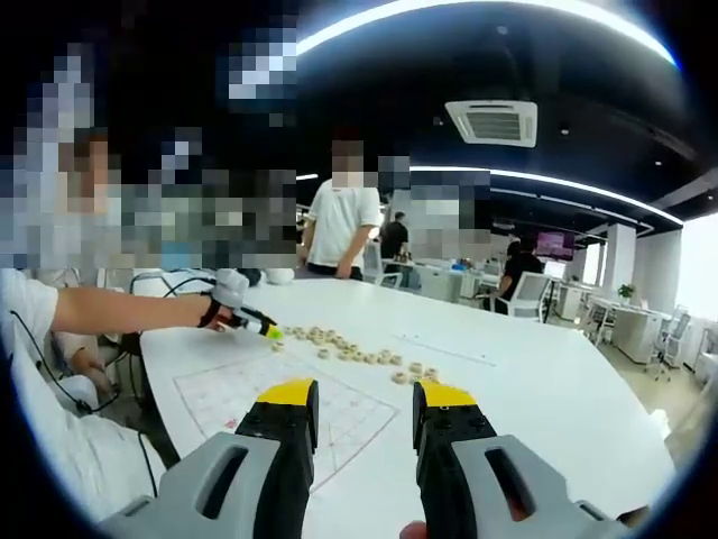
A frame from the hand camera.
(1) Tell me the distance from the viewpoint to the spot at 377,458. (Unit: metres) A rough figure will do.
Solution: 0.2 metres.
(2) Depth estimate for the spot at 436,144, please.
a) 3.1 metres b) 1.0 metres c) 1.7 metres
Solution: a) 3.1 metres
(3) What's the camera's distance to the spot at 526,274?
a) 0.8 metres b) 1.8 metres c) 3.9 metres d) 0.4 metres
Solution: b) 1.8 metres
